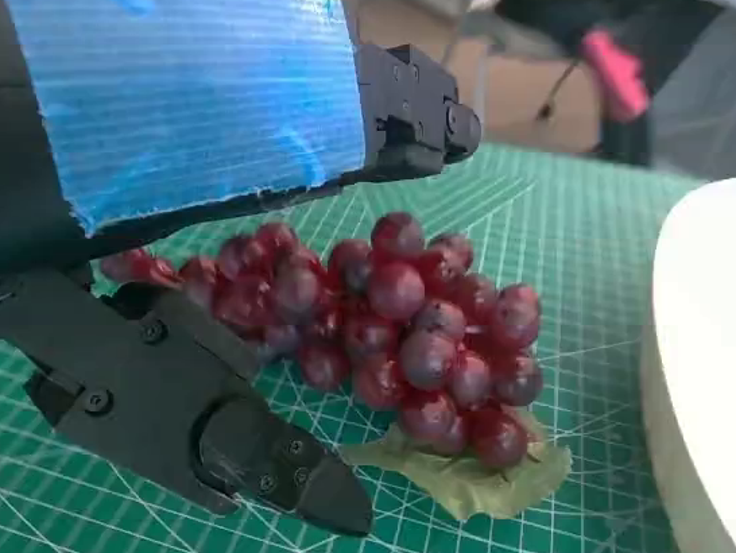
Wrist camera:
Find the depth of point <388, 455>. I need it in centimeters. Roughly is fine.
Estimated at 18cm.
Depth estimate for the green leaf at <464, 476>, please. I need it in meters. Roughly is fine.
The green leaf at <464, 476> sits about 0.17m away.
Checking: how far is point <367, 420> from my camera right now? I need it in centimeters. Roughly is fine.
19cm or so.
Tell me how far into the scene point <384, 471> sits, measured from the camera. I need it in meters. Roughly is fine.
Roughly 0.18m.
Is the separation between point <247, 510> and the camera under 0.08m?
nope
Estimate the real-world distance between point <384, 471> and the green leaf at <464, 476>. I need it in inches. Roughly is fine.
Close to 1in.
